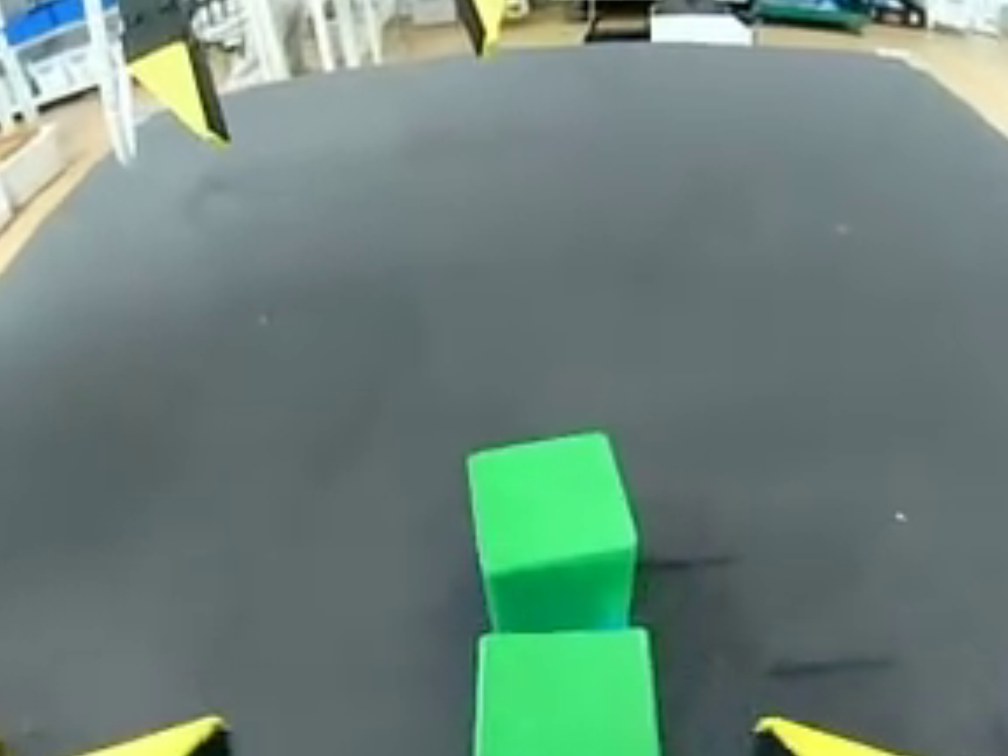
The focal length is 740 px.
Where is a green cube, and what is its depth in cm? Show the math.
Pixel: (561, 698)
Endpoints: (477, 733), (656, 733)
Size in pixels = 656 − 477 = 179 px
True size ≈ 2.8 cm
Distance = focal length × true size ÷ size in pixels = 740 × 2.8 ÷ 179 = 11.6 cm
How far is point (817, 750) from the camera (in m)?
0.088
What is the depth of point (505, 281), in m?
0.302
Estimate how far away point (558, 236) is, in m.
0.322
